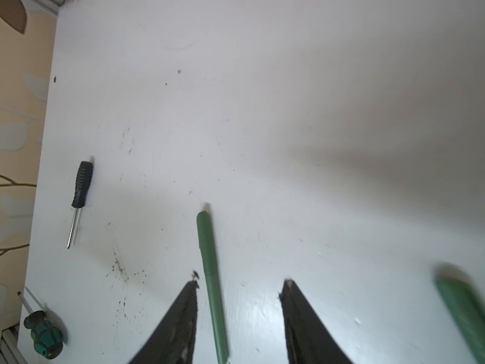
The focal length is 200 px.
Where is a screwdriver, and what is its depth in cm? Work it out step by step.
Location: (86, 166)
Edges: (67, 248), (87, 161)
Size in the image = sqrt((87 - 67)**2 + (248 - 161)**2) = 89 px
Actual size ~ 15.1 cm
Depth = focal length * actual size / size in the image = 200 * 15.1 / 89 = 33.9 cm
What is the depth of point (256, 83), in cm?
20.4
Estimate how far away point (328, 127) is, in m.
0.170
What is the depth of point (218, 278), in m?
0.212
